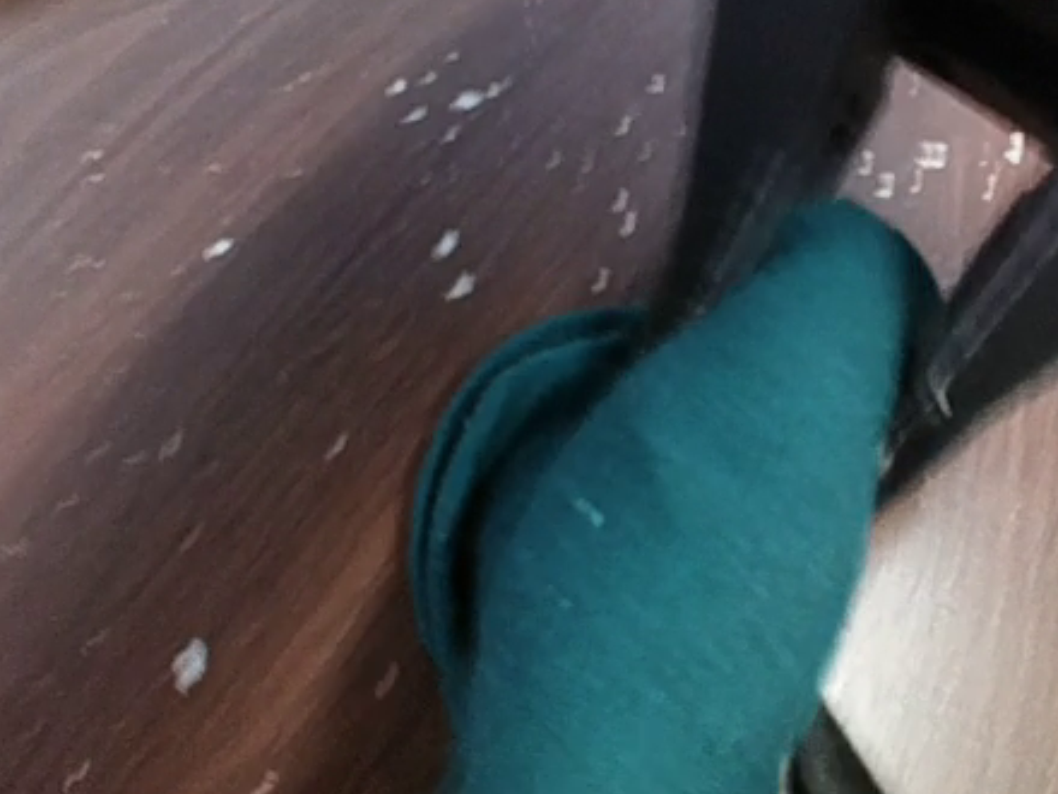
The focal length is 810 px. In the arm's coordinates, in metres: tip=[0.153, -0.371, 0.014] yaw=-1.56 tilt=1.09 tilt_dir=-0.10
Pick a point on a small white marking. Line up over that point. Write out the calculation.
Small white marking: at (188, 667)
Going straight down, the gripper lands at: (654, 733)
Error right in the picture: about -0.063 m
Error up in the picture: about 0.002 m
Picture right, in the arm's axes = (cos(yaw), sin(yaw)) = (cos(-1.56), sin(-1.56)) = (0.011, -1.000)
Picture up, in the arm's axes = (-sin(yaw), cos(yaw)) = (1.000, 0.011)
Move = error right * picture right + error up * picture up = -0.063 * (0.011, -1.000) + 0.002 * (1.000, 0.011) = (0.001, 0.063) m
New position = tip + move = (0.153, -0.371) + (0.001, 0.063) = (0.154, -0.308) m
Length of the move = sqrt(0.001^2 + 0.063^2) = 0.063 m
Lined up before the move (within 0.02 m)? 0.063 >= 0.02, so no
